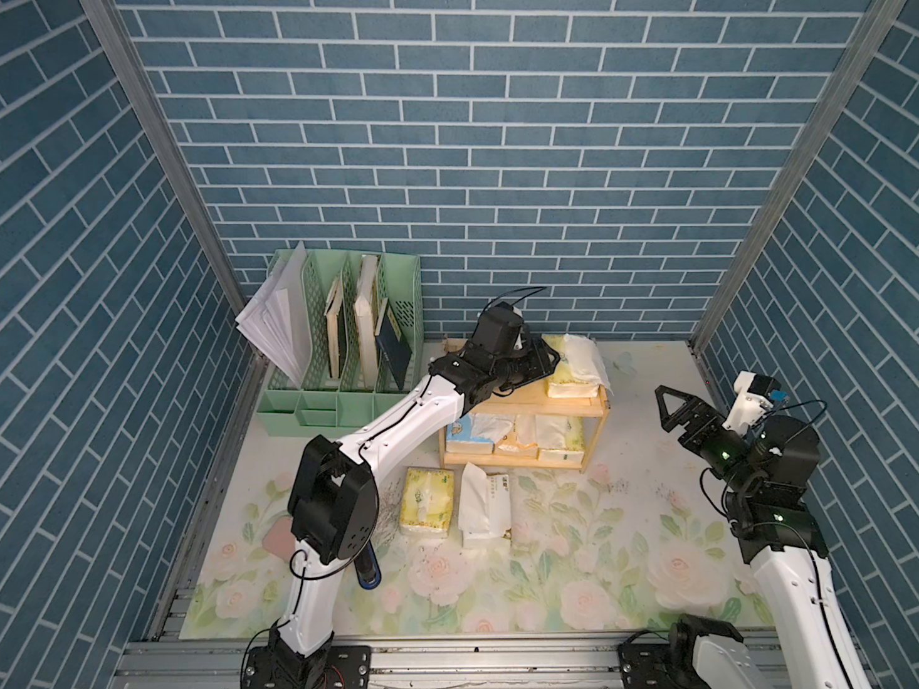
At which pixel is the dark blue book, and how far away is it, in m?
(392, 340), 1.107 m
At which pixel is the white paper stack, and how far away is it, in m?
(277, 325), 0.929 m
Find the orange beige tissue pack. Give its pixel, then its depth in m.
(510, 444), 0.960 m
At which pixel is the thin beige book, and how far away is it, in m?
(334, 305), 1.013 m
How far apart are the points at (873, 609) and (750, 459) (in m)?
0.440
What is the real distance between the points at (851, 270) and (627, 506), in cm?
57.5
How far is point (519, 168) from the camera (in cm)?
91.2
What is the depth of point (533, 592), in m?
0.837
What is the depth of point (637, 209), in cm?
98.3
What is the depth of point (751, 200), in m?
0.972
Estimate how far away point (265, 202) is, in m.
0.962
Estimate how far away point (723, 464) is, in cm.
63.3
